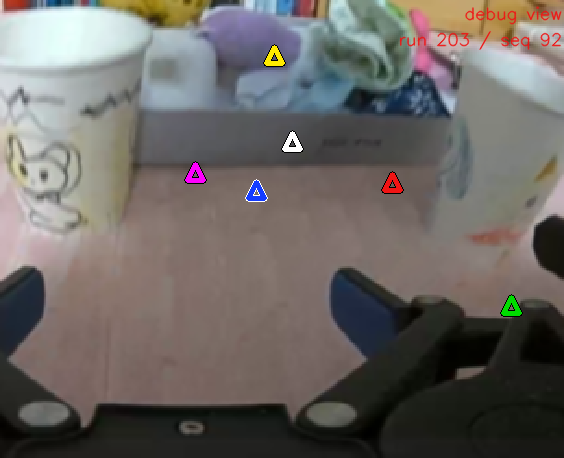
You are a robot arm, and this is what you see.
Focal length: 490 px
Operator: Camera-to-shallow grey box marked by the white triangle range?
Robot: 26.5 cm
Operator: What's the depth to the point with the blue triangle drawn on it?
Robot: 25.4 cm
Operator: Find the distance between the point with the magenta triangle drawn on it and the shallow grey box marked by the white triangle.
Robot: 5.6 cm
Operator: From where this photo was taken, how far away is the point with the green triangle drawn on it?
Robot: 21.1 cm
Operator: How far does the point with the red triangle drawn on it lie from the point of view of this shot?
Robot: 27.8 cm
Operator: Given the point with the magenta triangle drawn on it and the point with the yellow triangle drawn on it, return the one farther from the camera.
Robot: The point with the yellow triangle drawn on it
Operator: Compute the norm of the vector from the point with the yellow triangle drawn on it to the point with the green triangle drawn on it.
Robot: 21.3 cm
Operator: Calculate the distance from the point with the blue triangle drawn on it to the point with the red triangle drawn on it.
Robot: 8.1 cm
